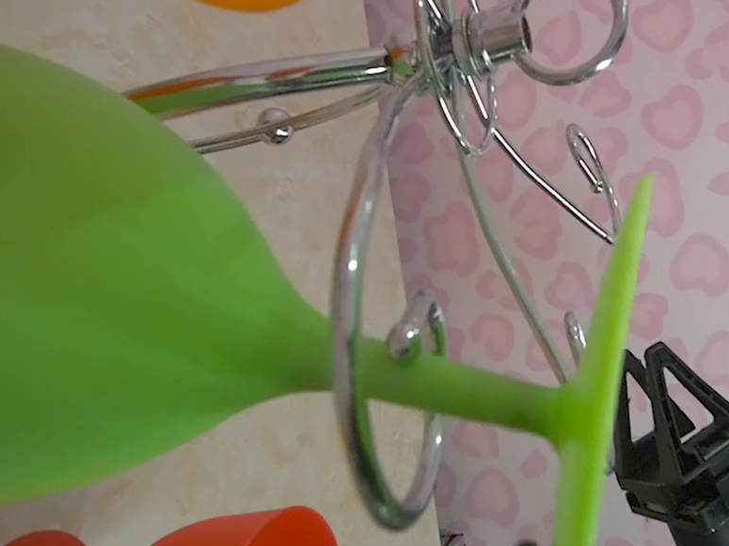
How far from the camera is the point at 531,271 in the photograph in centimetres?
77.6

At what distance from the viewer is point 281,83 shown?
0.587ft

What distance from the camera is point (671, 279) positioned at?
687mm

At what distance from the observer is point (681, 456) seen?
1.207ft

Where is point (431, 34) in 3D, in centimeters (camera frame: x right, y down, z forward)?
(1.8, -6.0, 16.9)

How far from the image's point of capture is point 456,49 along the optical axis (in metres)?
0.172

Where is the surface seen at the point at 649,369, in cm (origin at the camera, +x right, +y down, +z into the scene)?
(18.5, 6.1, 38.5)

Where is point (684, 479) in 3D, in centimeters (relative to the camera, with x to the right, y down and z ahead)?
(19.2, 11.9, 35.5)

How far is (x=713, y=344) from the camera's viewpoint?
0.666 m

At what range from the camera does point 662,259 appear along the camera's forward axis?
2.265 feet

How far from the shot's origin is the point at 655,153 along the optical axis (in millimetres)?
685

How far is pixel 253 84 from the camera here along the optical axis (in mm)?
178
